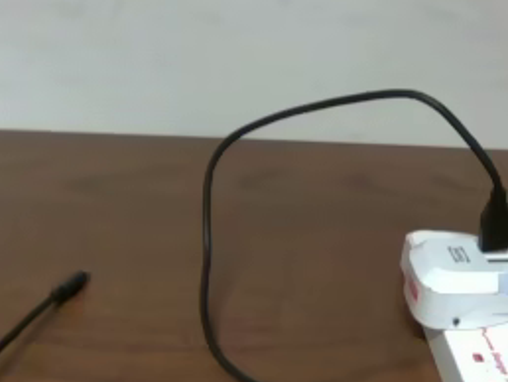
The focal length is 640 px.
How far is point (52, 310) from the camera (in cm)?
37.8
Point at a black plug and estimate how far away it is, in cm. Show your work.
Position in the image: (497, 217)
Edges: (494, 250), (500, 187)
Span in the image = sqrt((500 - 494)^2 + (250 - 187)^2) = 63 px
Actual span ≈ 3.5 cm
Depth = focal length * actual span / span in the image = 640 * 3.5 / 63 = 35.6 cm
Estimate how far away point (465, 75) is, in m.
0.584
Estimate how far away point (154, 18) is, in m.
0.545
